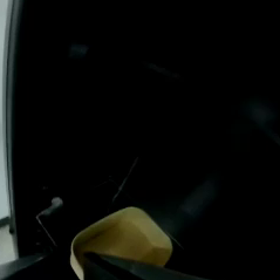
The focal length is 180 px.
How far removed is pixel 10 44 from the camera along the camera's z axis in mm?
122

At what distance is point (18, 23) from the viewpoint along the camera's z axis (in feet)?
0.375

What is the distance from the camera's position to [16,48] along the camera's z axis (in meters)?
0.123

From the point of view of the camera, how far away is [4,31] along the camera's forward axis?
346 mm
